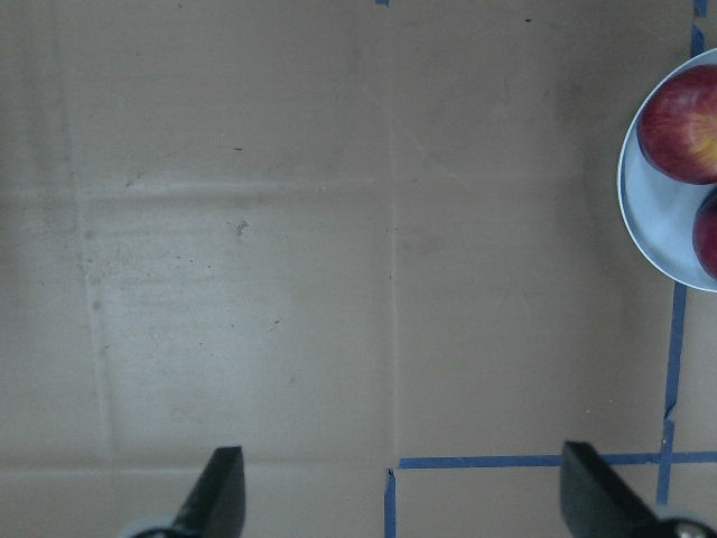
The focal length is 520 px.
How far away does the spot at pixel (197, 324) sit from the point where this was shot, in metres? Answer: 0.431 metres.
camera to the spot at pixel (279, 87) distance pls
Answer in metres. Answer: 0.400 metres.
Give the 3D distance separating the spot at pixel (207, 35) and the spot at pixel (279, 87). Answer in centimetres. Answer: 6.6 centimetres.
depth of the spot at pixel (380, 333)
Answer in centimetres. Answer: 42.9 centimetres.
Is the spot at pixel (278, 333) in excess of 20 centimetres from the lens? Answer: Yep.
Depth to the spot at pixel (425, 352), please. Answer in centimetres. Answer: 43.1 centimetres.
